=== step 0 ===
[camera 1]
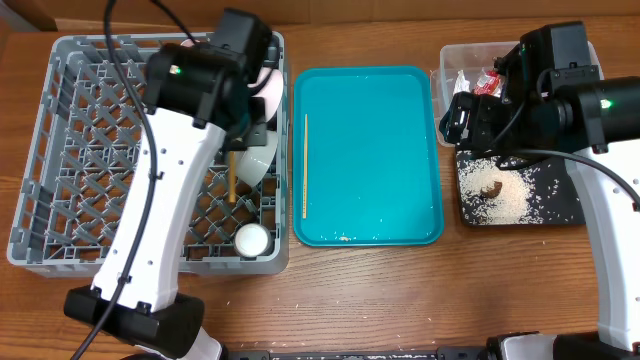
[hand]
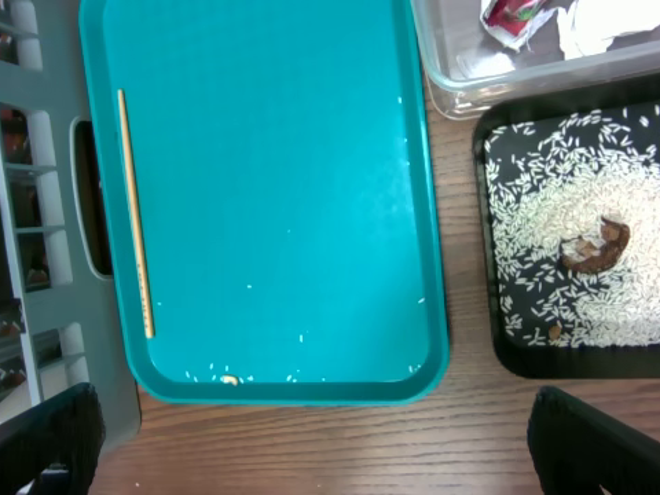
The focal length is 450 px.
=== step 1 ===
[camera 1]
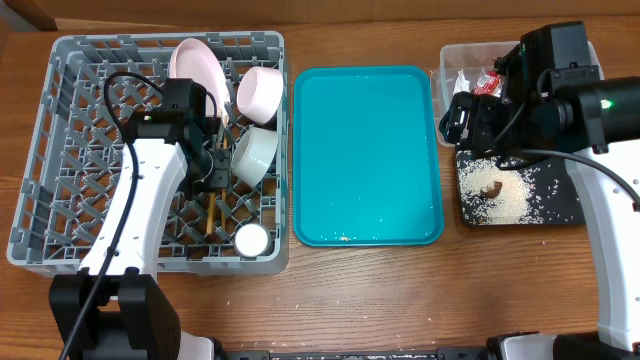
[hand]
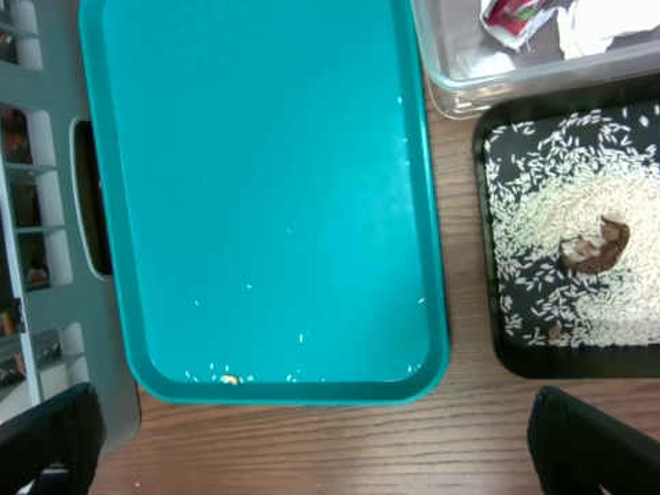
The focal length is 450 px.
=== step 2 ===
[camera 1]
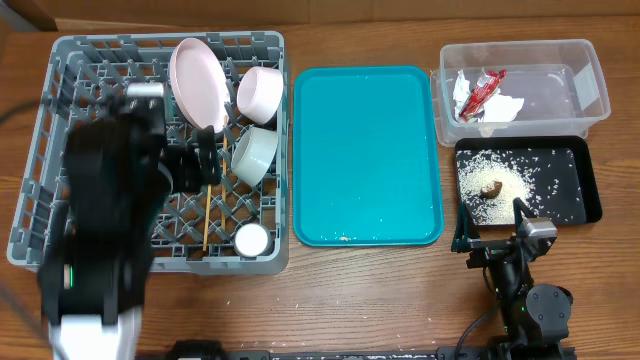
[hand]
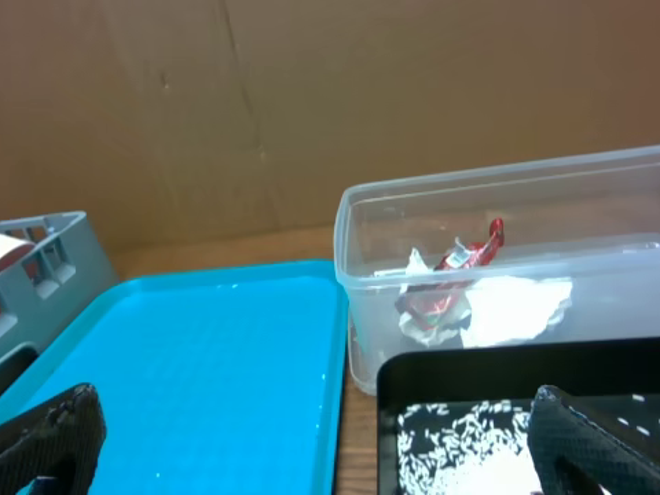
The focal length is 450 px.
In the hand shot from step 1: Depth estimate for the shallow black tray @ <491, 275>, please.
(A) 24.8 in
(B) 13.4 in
B
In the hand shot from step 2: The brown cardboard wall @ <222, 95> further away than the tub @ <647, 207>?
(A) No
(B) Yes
B
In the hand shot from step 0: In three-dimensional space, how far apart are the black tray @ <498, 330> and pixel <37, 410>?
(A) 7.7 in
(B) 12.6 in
B
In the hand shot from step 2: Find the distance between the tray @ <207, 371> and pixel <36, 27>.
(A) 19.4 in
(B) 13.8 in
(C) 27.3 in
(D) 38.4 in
A
